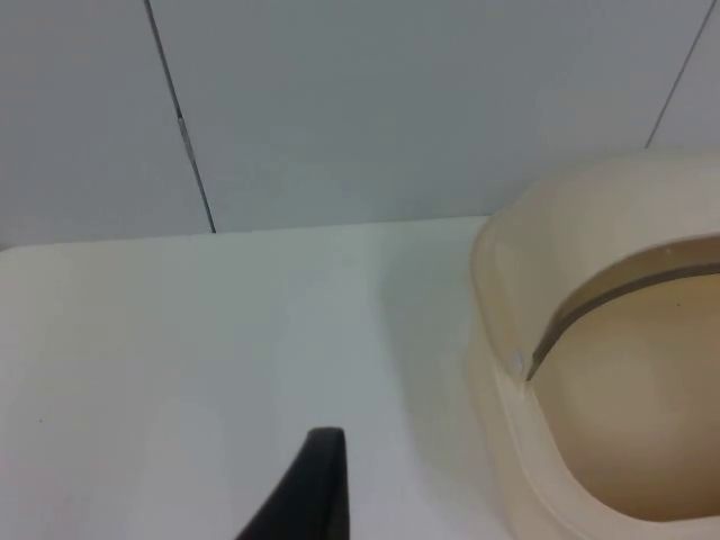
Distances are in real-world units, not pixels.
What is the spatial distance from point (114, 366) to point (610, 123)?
1.547ft

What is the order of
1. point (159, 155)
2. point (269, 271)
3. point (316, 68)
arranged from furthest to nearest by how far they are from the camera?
1. point (269, 271)
2. point (159, 155)
3. point (316, 68)

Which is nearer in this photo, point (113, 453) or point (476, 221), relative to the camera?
point (113, 453)

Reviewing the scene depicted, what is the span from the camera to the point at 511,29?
1.665 ft

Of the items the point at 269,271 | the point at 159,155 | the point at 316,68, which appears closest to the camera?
the point at 316,68

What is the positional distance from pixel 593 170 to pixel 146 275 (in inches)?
16.09

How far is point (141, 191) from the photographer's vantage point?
60.6 centimetres

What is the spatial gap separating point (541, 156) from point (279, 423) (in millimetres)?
330

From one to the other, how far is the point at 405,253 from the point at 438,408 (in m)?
0.16

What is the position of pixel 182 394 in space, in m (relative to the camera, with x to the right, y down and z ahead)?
(-0.149, 0.092, 0.567)

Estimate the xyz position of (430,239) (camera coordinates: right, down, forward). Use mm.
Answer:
(64, -42, 667)

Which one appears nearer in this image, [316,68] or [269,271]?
[316,68]

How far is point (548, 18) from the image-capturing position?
0.50 m

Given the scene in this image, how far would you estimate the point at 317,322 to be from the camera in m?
0.61

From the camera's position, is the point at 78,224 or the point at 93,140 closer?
the point at 93,140

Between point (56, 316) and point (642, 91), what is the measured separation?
53.5 centimetres

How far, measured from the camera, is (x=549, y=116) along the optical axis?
23.07 inches

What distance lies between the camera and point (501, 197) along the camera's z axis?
26.34 inches

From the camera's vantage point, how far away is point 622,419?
21.80 inches

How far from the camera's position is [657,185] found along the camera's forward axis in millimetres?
376

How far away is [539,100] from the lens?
22.43 inches

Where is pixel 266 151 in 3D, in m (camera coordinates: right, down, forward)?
(-0.083, -0.110, 0.581)

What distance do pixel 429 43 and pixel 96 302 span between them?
36.3 cm
